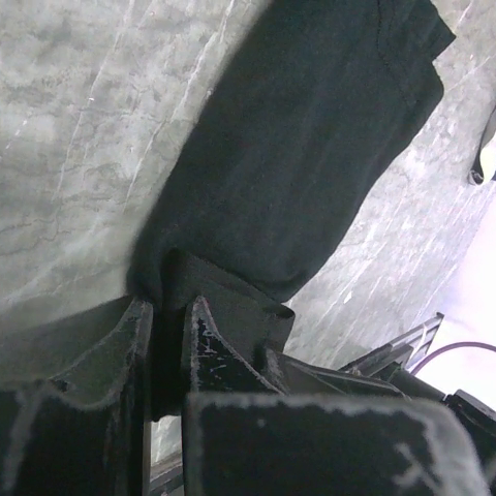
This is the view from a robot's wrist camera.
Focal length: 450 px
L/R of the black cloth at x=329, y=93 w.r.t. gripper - right
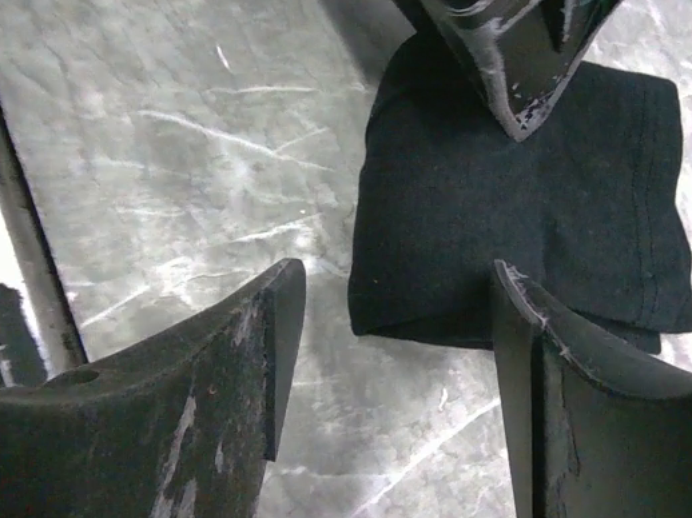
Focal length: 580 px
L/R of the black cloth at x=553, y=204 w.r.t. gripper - right
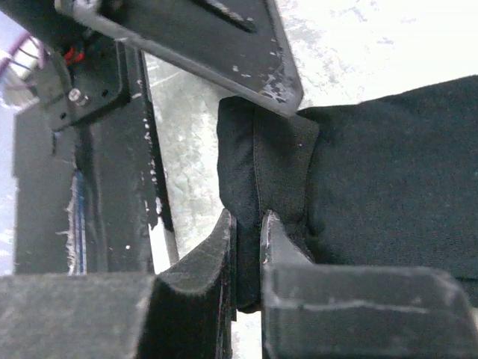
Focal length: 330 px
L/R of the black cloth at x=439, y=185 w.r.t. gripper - right
